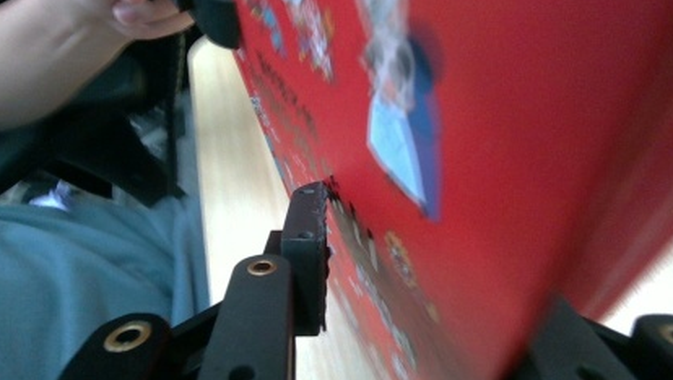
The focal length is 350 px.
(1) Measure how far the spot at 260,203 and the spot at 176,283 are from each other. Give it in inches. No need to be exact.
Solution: approximately 4 in
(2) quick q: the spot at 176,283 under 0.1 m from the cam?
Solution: no
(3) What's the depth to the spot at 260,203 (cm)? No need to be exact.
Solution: approximately 33 cm
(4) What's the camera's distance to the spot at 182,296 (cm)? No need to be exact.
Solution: approximately 30 cm
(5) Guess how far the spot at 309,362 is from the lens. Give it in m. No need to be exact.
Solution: approximately 0.25 m
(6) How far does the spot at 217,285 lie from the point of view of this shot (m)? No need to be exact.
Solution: approximately 0.31 m
